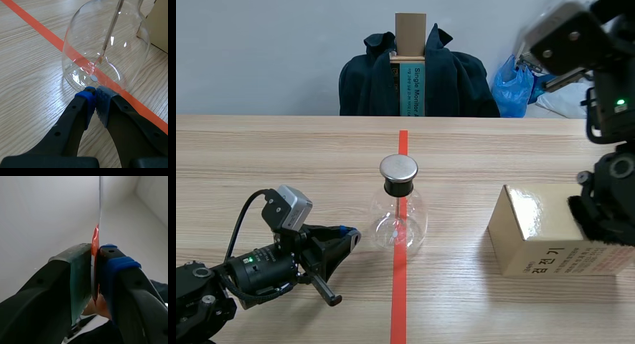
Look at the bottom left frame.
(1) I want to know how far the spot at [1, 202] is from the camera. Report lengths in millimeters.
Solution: About 1454 mm from the camera.
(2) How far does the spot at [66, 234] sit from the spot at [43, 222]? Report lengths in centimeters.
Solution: 50.7 cm
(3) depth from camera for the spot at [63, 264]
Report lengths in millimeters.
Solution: Close to 101 mm.
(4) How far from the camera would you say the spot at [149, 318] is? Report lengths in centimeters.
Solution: Looks like 7.0 cm.
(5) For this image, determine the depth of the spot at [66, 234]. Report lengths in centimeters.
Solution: I'd estimate 243.7 cm.
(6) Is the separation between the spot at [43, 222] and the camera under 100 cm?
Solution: nope
